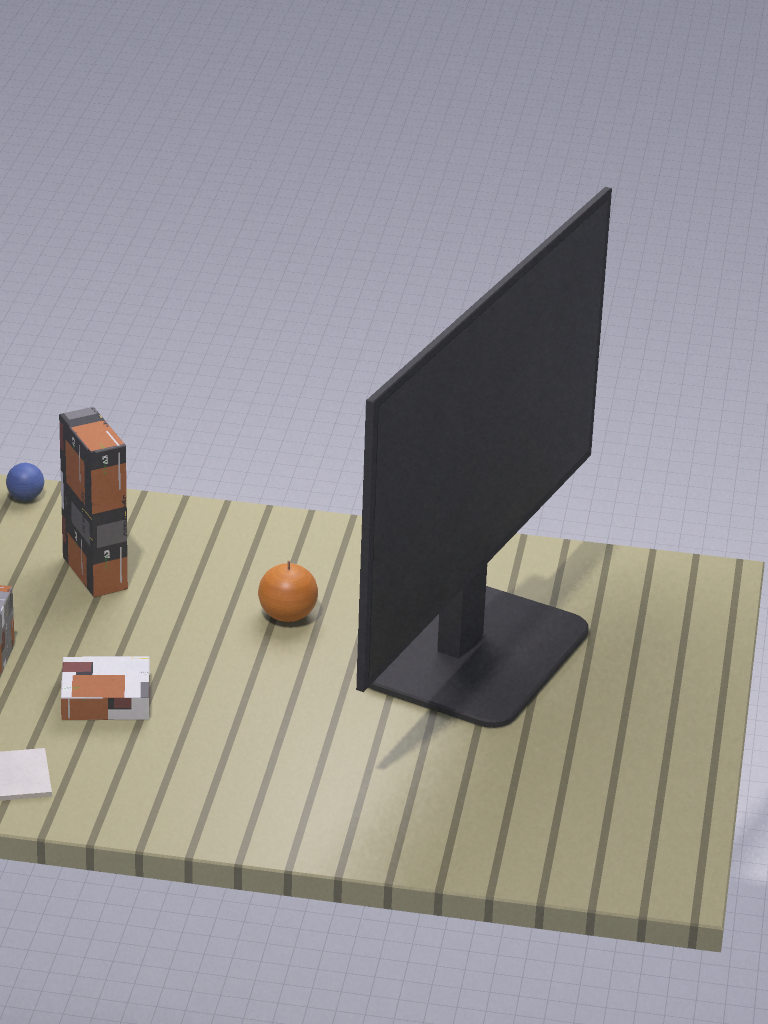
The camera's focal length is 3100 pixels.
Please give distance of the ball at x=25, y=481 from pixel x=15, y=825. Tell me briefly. approx 1.9 ft
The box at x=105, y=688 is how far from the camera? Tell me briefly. I'd estimate 10.0 ft.
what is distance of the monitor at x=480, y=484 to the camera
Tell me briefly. Maybe 10.0 ft.
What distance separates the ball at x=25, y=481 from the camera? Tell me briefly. About 11.0 ft.
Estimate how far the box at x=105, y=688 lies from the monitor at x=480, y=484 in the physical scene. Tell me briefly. About 1.4 ft, straight-line.
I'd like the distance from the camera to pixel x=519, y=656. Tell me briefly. 10.3 ft, roughly.
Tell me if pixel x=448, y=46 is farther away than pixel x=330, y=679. yes
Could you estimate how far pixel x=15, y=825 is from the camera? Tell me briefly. It's 9.5 ft away.
